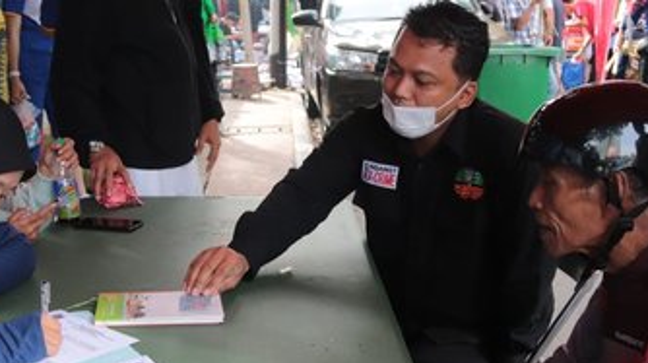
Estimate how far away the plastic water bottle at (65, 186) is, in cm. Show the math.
Endpoints: (63, 160), (68, 220)
True size ~ 15.0 cm
Apparent size = sqrt((68 - 63)**2 + (220 - 160)**2) = 60 px
Focal length ~ 870 px
Distance from the camera = focal length * true size / apparent size = 870 * 15.0 / 60 = 217.5 cm
